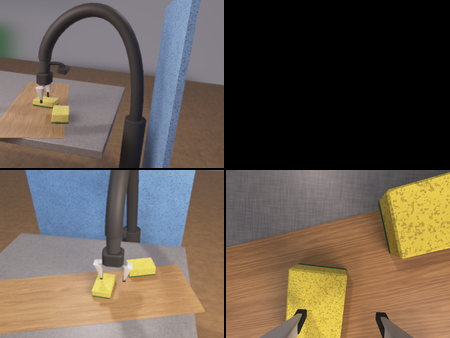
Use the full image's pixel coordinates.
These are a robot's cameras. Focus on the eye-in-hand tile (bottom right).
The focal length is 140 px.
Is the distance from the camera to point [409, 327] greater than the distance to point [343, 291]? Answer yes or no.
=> Yes
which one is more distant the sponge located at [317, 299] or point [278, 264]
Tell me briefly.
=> Point [278, 264].
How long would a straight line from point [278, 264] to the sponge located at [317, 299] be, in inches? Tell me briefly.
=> Around 2.8 inches, point to point.
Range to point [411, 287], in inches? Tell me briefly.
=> Close to 6.7 inches.
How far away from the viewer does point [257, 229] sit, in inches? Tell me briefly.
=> Estimated at 6.9 inches.
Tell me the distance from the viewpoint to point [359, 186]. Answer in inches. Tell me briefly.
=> Estimated at 6.3 inches.
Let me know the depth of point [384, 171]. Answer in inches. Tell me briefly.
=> 6.2 inches or so.
